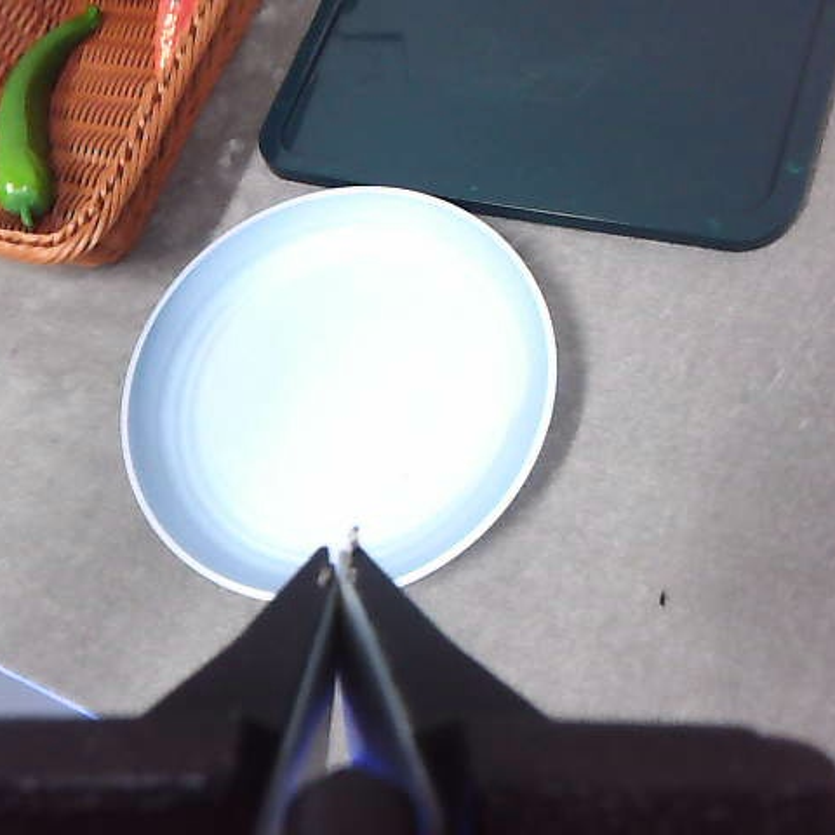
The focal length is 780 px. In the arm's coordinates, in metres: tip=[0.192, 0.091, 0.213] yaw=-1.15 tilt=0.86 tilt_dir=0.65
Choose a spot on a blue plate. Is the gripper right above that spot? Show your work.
Blue plate: at (341, 387)
Going straight down, the gripper lands at: (473, 721)
Gap right in the image ≈ -0.050 m
Gap up in the image ≈ 0.146 m
Image right, in the arm's axes = (cos(yaw), sin(yaw)) = (cos(-1.15), sin(-1.15)) = (0.408, -0.913)
Image up, in the arm's axes = (-sin(yaw), cos(yaw)) = (0.913, 0.408)
Move = gap right × image right + gap up × image up = -0.050 × (0.408, -0.913) + 0.146 × (0.913, 0.408) = (0.113, 0.105) m
Goal = tip + move = (0.192, 0.091) + (0.113, 0.105) = (0.305, 0.196) m
Length of the move = √(0.113² + 0.105²) = 0.154 m
Lined up (within 0.02 m)? 0.154 ≥ 0.02, so no
